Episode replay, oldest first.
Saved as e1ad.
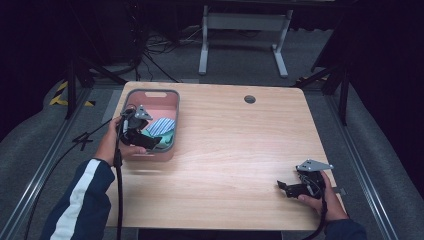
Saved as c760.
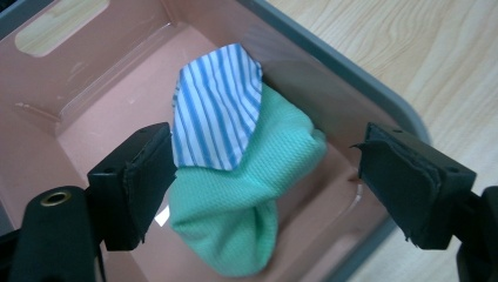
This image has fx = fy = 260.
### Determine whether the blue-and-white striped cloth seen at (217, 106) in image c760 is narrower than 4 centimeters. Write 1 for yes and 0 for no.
0

